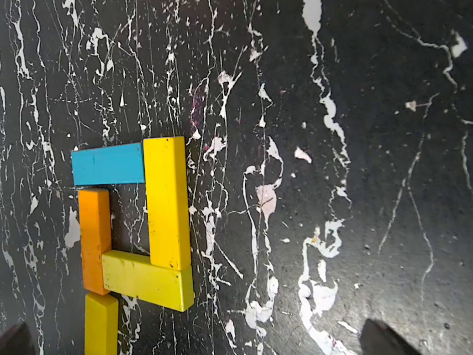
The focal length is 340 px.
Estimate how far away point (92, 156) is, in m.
0.29
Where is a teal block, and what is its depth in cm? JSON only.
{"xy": [116, 163], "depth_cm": 27.5}
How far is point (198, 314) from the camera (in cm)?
25.5
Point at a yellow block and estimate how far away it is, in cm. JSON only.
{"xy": [162, 287], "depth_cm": 25.4}
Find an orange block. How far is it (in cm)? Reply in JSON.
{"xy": [92, 197], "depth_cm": 29.6}
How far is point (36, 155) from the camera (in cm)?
37.3
